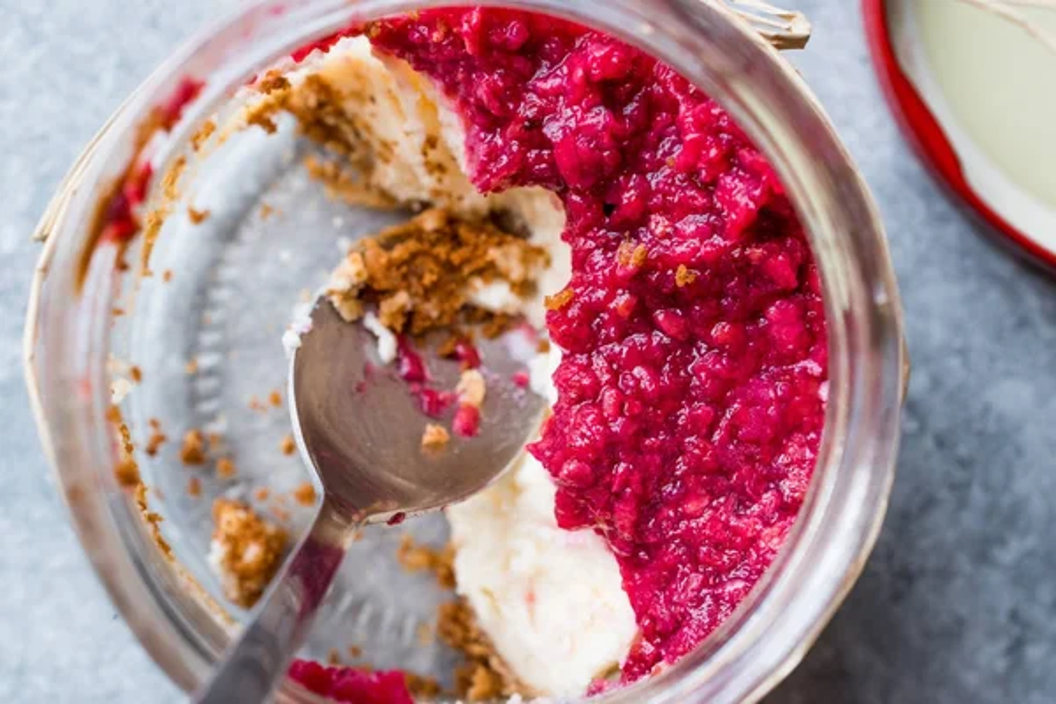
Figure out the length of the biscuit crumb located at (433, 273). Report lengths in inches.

around 1.0 in

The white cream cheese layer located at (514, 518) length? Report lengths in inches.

It comes to about 3.1 in.

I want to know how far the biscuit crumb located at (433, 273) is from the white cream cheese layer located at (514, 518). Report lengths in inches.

The distance is about 1.2 in.

